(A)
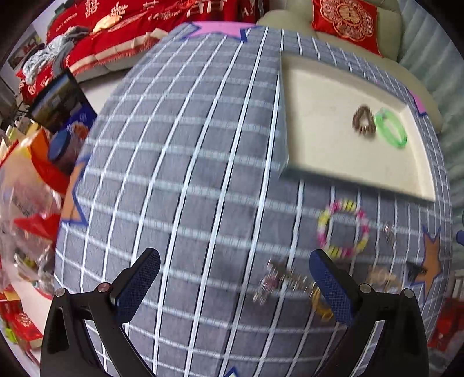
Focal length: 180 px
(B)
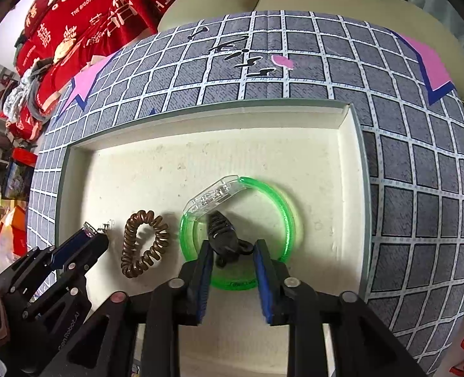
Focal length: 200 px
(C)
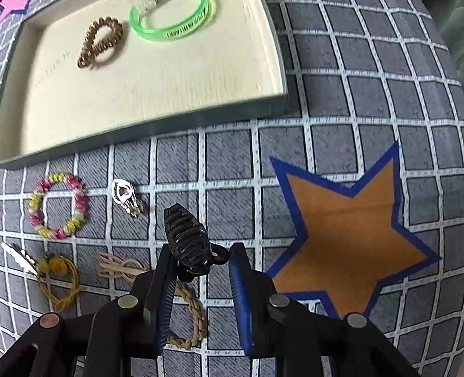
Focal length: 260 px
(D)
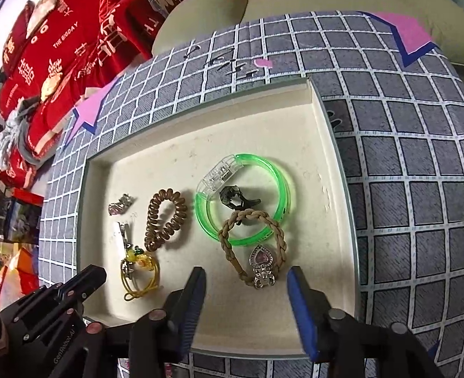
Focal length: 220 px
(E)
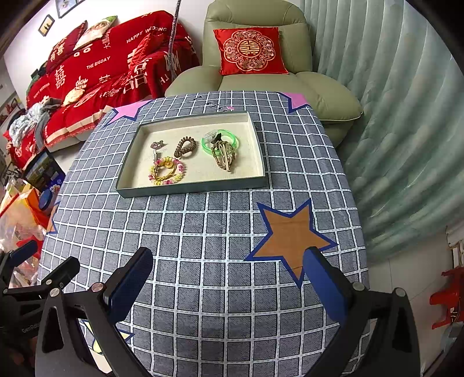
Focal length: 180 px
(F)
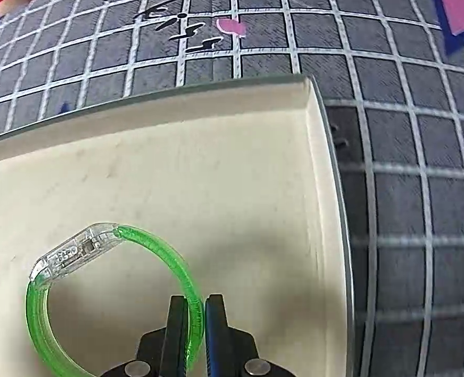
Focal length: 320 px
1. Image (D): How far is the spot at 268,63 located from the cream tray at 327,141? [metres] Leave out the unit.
0.135
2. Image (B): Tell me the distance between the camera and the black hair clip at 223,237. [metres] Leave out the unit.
0.119
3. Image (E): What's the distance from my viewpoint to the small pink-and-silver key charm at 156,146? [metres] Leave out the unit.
0.392
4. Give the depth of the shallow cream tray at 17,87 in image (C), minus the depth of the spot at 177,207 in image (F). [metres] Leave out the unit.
0.033
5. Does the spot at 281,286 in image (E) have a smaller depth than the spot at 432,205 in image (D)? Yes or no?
No
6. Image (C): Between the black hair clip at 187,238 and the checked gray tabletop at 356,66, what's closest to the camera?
black hair clip
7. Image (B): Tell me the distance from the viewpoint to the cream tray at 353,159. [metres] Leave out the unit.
0.106
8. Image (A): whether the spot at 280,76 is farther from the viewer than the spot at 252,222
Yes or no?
Yes
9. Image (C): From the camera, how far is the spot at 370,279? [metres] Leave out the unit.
0.168
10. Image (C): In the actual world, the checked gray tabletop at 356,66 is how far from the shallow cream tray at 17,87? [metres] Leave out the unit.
0.366
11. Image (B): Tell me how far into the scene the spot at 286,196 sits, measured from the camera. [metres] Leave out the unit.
0.132
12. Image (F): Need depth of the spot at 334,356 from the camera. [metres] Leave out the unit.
0.146
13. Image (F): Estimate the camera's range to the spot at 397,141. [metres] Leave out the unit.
0.184
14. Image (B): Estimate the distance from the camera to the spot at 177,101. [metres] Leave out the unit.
0.176
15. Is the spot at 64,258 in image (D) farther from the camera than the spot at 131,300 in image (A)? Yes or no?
Yes
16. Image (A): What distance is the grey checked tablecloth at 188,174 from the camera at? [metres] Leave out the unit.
0.183
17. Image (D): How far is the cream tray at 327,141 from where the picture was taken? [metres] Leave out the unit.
0.158
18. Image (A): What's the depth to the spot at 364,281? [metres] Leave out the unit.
0.152
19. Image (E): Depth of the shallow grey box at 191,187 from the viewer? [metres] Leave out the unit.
0.317
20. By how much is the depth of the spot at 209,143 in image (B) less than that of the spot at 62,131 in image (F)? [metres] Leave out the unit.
0.039
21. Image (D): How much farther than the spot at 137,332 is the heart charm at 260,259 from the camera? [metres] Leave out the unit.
0.101
